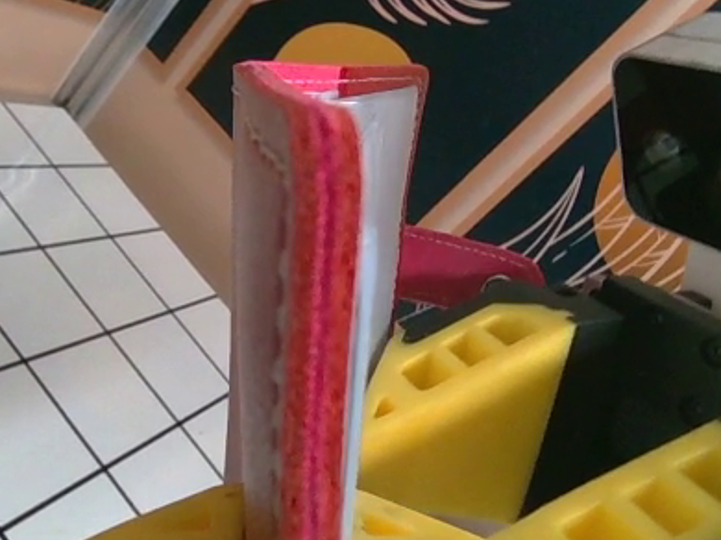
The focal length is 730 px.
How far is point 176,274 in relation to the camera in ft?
2.490

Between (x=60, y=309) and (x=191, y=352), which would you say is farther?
(x=191, y=352)

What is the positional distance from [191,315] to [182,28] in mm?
353

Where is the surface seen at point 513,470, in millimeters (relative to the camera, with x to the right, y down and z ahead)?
(37, 49, 184)

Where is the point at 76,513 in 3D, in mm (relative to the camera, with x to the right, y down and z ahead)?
(-186, 160, 462)

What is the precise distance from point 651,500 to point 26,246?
0.586m

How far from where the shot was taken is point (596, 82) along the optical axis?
71.4 centimetres

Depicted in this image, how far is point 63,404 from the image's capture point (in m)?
0.518

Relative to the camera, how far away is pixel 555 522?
130mm

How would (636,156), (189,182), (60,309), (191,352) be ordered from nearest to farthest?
(636,156), (60,309), (191,352), (189,182)

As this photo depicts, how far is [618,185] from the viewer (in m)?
0.721

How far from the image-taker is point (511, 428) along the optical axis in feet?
0.578

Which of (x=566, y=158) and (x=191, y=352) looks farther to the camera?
(x=566, y=158)

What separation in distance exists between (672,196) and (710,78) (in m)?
0.031

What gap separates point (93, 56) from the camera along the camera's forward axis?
0.850 metres

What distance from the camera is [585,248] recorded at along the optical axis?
0.739m

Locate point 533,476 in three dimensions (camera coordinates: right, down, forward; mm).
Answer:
(43, 52, 190)

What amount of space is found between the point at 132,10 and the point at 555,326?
78.9 cm

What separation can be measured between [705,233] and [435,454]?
0.244 feet

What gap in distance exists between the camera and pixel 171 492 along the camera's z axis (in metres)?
0.538

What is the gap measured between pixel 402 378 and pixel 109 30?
2.617ft

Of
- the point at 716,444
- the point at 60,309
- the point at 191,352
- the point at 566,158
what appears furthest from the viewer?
the point at 566,158
